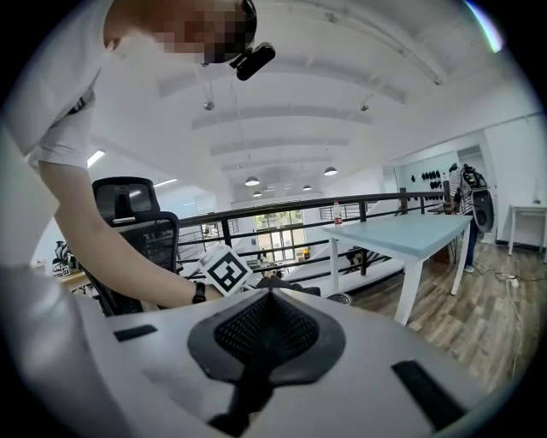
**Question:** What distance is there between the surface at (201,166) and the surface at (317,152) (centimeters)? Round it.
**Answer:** 464

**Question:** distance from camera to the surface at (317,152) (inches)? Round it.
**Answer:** 198

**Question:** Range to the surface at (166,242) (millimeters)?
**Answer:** 543

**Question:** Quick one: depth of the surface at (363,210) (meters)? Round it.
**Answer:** 1.20

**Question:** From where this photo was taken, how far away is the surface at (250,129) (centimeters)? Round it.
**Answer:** 339

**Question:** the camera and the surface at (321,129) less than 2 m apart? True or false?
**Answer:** False

